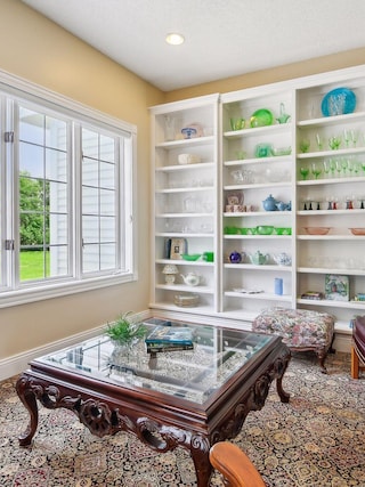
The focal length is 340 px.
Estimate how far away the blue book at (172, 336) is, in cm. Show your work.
Edges: (147, 336), (194, 335)
Real size ≈ 28.6 cm
Apparent size = √((194 − 147)² + (336 − 335)²) = 47 px
Depth = focal length × real size ÷ apparent size = 340 × 28.6 ÷ 47 = 206.9 cm
